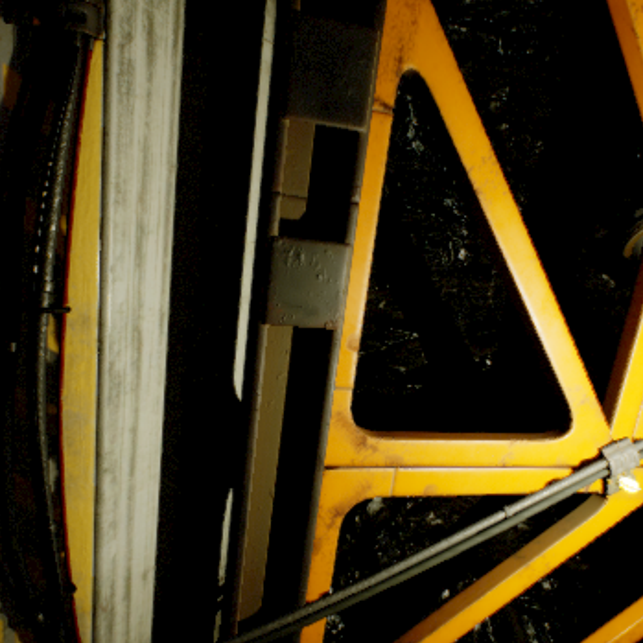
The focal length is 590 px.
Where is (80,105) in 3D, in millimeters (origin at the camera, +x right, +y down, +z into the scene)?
(-1100, -957, 2775)

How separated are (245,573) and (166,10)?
10.6 ft

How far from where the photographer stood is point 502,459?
393 cm

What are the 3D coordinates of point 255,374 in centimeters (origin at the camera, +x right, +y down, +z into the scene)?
(-37, 31, 327)

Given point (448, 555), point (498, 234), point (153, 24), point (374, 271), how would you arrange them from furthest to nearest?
point (374, 271) → point (448, 555) → point (498, 234) → point (153, 24)

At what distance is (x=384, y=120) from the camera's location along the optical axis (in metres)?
3.27

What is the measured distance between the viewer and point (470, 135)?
3.42m

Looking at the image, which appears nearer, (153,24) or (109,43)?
(109,43)

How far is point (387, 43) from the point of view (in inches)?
126

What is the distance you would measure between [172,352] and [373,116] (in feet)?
5.63

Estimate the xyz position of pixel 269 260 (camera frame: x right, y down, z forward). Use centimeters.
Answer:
(-28, -30, 316)

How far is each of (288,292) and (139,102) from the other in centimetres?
117

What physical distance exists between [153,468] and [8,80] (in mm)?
2144

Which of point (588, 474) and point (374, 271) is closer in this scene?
point (588, 474)

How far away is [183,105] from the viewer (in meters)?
3.25

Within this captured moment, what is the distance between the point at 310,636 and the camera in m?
3.76

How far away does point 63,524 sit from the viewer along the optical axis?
3.08 meters

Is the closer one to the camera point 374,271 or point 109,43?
point 109,43

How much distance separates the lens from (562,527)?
4313 millimetres

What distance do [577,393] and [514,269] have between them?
1.02 metres

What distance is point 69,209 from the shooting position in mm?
2831

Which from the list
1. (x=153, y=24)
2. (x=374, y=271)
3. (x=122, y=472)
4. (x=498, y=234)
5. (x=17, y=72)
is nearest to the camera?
(x=17, y=72)

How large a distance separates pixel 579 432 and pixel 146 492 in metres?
2.93
